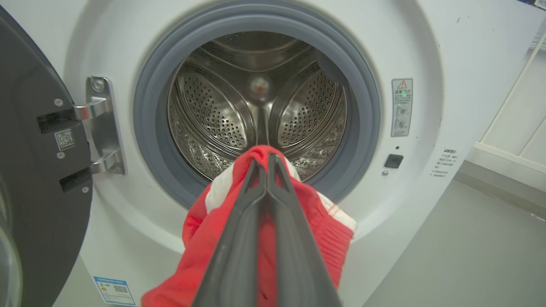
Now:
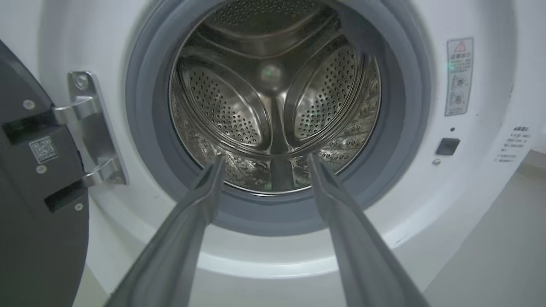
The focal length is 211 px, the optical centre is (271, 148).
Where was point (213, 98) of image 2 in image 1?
[204, 102]
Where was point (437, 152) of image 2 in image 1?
[385, 165]
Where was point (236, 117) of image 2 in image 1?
[225, 121]
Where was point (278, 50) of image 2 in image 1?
[268, 65]
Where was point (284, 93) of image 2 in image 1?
[270, 103]
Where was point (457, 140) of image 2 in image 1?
[401, 157]
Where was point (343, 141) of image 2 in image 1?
[320, 151]
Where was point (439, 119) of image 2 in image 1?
[386, 138]
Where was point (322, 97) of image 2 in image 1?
[304, 110]
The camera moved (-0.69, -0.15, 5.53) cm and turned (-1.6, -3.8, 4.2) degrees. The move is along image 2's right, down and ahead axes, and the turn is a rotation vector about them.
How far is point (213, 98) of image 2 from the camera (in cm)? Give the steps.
Same point in image 1: (204, 102)
Lens distortion: small
Corrected for the turn = (204, 102) rotated by (1.6, 3.8, -4.2) degrees = (215, 101)
Parallax in y = 101 - 98 = 3 px, too small to triangulate
Estimated depth: about 62.2 cm
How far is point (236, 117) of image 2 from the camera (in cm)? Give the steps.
Same point in image 1: (225, 121)
Lens distortion: small
Corrected for the turn = (225, 121) rotated by (1.6, 3.8, -4.2) degrees = (237, 118)
Parallax in x = 237 - 236 = 1 px, too small to triangulate
Estimated depth: about 64.5 cm
